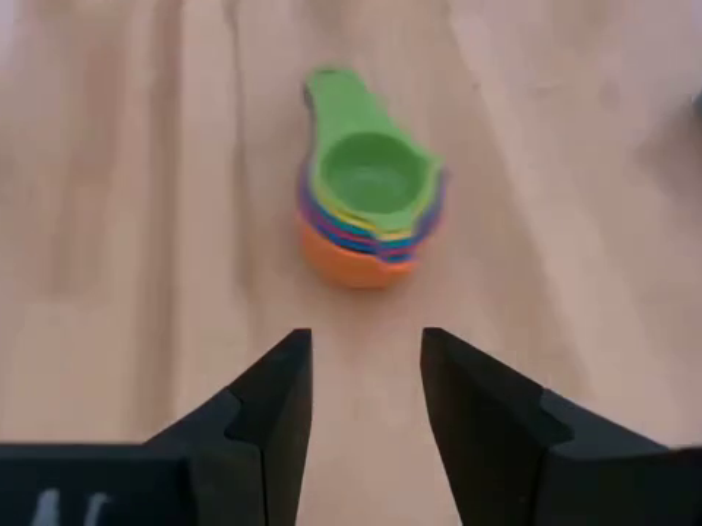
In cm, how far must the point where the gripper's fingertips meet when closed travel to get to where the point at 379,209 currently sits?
14.4

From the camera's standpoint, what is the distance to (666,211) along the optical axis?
34.6 centimetres

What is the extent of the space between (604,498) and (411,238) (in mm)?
200

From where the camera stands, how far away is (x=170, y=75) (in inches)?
14.24

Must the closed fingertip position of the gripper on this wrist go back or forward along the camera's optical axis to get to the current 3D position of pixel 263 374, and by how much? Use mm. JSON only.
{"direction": "back", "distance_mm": 31}

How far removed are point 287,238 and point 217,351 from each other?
0.275ft

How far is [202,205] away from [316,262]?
0.094 m

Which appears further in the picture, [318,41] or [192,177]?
[318,41]

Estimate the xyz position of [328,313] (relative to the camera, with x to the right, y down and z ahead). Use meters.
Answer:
(-0.014, 0.030, 0.280)

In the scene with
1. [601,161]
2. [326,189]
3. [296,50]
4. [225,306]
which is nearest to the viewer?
[326,189]

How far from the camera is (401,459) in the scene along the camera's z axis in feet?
0.807

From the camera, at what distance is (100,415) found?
23.8 centimetres

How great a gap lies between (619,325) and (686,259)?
77 mm

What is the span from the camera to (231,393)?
0.233ft

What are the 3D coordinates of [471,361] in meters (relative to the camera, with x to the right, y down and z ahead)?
(0.022, 0.018, 0.087)

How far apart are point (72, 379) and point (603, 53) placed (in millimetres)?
479

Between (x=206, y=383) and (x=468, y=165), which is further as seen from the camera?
(x=468, y=165)

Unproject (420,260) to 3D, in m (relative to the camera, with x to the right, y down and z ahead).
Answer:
(0.043, -0.001, 0.305)

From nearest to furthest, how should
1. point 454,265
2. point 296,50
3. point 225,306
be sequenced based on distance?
point 225,306, point 454,265, point 296,50

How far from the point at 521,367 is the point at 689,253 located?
15.4 cm

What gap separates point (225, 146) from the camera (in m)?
0.333

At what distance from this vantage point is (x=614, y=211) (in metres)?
0.341

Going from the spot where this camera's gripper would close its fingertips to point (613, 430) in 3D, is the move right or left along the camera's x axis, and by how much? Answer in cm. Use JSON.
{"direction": "right", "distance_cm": 3.1}

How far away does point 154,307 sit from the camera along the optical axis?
0.884 feet

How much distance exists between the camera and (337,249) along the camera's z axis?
24.7 cm

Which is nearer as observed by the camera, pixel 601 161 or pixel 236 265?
pixel 236 265

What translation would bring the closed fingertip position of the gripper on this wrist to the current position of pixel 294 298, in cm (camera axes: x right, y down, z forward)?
(-3.7, 0.2, 17.3)
